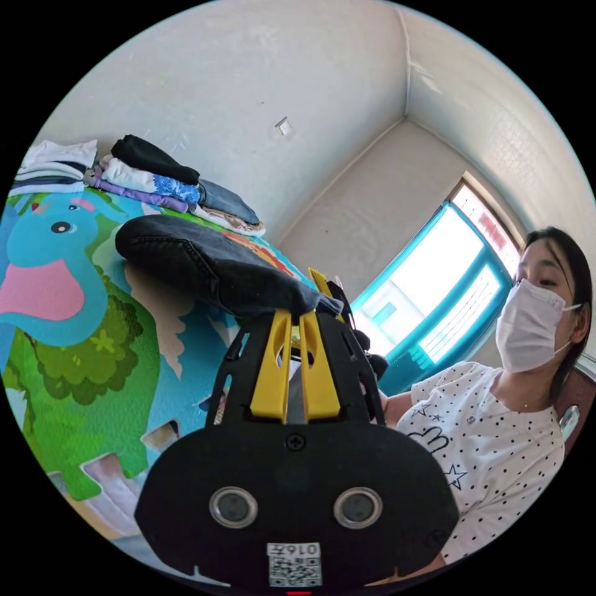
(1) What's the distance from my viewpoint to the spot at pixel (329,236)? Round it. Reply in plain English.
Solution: Close to 7 feet.
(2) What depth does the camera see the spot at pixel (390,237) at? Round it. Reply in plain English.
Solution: 6 feet.
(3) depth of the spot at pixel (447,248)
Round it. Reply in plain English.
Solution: The camera is 6 feet from the spot at pixel (447,248).
